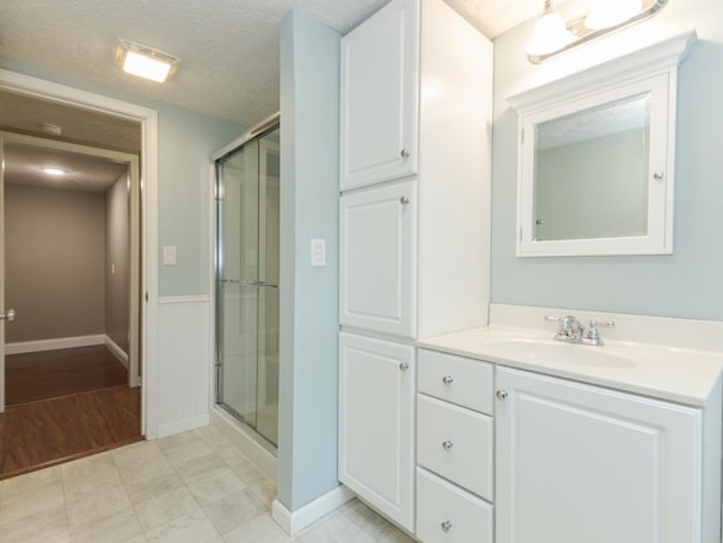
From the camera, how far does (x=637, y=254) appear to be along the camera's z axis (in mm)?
1328

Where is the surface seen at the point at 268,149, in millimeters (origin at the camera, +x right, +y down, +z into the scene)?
(-561, -735, 2193)

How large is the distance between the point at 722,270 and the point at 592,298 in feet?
1.21

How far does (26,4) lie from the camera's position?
1.46 m

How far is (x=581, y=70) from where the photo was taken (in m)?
1.42

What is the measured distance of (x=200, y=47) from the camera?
1.76 metres

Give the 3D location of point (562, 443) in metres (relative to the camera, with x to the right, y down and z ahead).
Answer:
(0.55, 0.47, 1.02)

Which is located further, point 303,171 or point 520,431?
point 303,171

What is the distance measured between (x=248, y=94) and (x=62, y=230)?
410 cm

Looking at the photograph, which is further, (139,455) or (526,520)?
(139,455)

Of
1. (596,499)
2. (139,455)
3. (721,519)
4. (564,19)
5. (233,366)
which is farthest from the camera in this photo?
(233,366)

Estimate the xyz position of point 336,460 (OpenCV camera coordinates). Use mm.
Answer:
(-118, 872, 1683)

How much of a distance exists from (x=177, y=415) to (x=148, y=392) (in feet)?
0.84

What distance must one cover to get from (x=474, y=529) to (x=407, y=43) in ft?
5.66

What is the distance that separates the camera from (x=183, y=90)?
2.21 metres

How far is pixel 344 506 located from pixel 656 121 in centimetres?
198

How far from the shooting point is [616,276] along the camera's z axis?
4.54ft

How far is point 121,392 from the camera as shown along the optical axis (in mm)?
3165

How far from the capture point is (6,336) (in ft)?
14.5

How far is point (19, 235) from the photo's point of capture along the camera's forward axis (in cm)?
444

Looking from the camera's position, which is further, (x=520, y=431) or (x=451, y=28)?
(x=451, y=28)

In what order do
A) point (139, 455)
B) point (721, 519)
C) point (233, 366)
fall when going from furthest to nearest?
point (233, 366)
point (139, 455)
point (721, 519)

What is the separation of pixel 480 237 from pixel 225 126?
6.75 feet
